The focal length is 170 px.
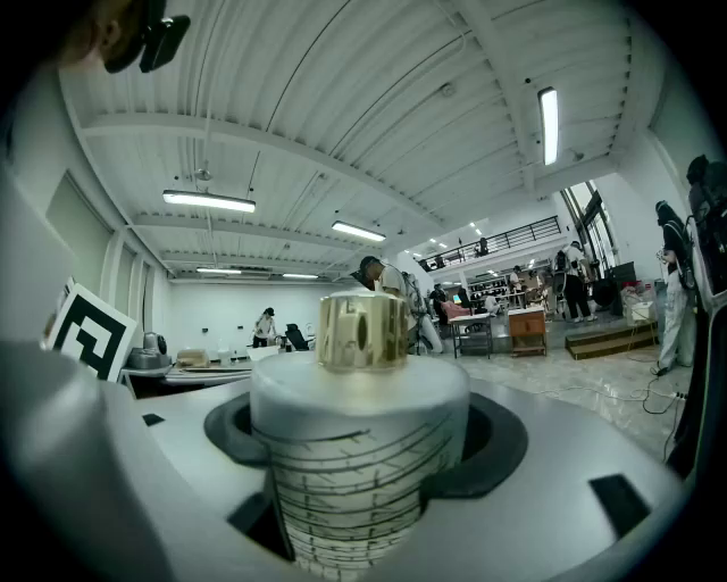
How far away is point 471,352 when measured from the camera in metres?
2.747

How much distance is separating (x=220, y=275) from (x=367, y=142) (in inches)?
189.27

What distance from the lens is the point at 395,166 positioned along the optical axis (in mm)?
1818

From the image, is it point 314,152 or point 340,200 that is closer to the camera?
point 314,152

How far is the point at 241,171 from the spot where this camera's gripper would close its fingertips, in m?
2.352

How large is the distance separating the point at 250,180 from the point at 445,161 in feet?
7.923

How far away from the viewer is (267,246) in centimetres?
346.0

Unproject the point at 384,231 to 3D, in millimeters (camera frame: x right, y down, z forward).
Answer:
(507, -1208, 3563)

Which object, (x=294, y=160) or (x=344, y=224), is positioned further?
(x=344, y=224)

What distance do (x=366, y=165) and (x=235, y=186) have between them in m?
1.647

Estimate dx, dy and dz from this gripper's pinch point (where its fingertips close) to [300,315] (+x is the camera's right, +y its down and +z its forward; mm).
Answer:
(-1812, 796, 4814)

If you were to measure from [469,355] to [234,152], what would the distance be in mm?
4501

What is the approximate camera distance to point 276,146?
47.47 inches

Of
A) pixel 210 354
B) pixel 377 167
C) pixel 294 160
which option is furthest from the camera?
pixel 210 354

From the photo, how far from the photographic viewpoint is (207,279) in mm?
3748

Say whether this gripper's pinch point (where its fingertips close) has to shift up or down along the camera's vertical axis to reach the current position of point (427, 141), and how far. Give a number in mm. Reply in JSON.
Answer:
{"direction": "up", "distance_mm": 1629}

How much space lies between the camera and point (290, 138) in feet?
4.132

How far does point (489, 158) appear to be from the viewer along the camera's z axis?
5.209 ft

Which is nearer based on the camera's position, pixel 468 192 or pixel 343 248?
pixel 468 192

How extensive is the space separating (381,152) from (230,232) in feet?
8.439

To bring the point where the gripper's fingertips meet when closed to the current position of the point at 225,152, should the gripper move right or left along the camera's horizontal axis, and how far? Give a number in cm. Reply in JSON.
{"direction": "left", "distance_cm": 135.7}

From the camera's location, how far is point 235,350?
400.6 centimetres

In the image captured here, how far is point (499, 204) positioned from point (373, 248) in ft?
9.860

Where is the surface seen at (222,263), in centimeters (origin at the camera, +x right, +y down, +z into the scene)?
(-332.5, -57.5, 340.3)

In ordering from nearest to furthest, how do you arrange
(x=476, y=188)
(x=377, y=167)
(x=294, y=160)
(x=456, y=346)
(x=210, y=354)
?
1. (x=294, y=160)
2. (x=377, y=167)
3. (x=476, y=188)
4. (x=456, y=346)
5. (x=210, y=354)

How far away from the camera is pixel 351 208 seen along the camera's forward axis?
2.623 meters

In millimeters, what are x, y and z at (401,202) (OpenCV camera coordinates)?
(601, -1251, 2344)
